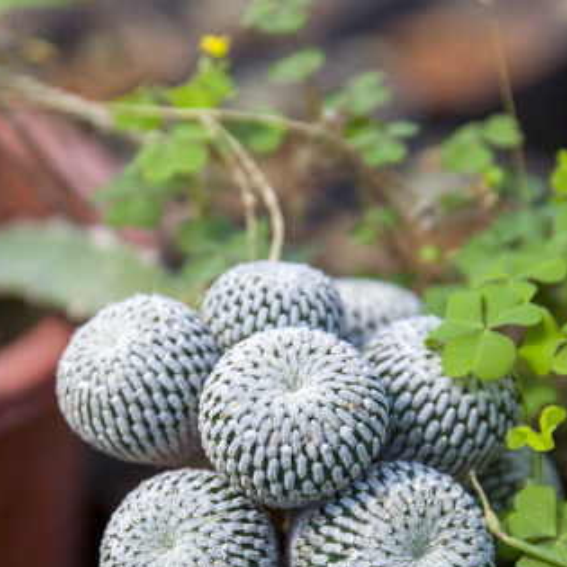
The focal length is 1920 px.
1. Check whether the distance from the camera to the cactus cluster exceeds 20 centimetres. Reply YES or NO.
YES.
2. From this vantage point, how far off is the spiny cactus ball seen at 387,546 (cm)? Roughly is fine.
30 centimetres.
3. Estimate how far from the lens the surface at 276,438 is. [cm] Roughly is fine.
30 centimetres.
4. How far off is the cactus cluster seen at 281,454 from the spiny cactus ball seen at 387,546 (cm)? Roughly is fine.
2 centimetres.
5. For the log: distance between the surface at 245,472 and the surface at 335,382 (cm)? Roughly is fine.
2 centimetres.
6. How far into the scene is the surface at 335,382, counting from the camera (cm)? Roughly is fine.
30 centimetres.
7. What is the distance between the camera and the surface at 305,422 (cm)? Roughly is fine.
30 centimetres.
